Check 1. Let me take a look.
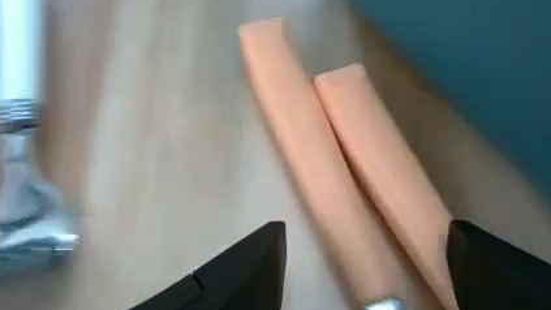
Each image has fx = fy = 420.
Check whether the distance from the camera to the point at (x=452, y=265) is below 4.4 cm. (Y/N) N
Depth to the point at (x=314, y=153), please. The point at (x=314, y=153) sits about 13.6 cm away.
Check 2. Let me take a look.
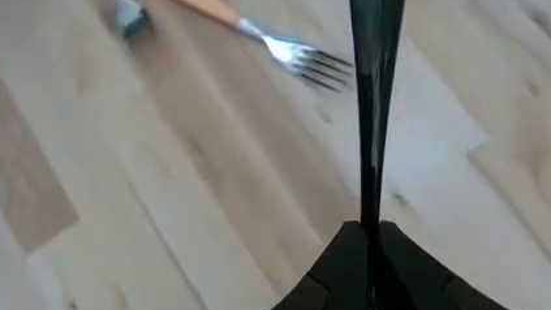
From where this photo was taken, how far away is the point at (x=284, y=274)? The camera is 27.6 cm from the point at (x=284, y=274).
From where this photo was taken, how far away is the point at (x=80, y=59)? The point at (x=80, y=59) sits about 34.0 cm away.
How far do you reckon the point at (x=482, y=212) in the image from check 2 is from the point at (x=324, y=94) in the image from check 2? 13.4 cm or so.
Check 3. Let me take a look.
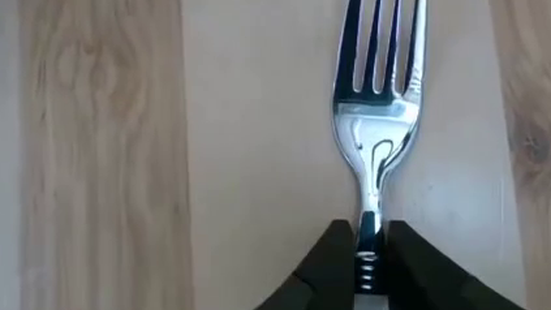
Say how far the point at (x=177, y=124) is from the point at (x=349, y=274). About 4.6 cm.
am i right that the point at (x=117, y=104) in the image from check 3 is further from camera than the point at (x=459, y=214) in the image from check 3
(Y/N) Y
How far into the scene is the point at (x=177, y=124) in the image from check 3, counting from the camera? About 9.1 cm.
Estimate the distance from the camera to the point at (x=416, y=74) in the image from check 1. That's 16.7 cm.
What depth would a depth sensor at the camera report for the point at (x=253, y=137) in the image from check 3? 8.9 cm, roughly.
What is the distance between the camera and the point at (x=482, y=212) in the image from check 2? Looks like 25.9 cm.
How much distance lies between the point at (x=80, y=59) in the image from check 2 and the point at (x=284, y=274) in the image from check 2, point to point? Approximately 22.4 cm.
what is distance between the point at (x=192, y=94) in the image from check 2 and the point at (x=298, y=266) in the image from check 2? Estimated: 14.5 cm.
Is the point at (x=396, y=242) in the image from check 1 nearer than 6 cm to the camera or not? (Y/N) N
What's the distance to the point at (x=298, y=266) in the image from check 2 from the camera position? 27.5 cm or so.
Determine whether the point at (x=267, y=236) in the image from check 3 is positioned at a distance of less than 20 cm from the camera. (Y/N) Y
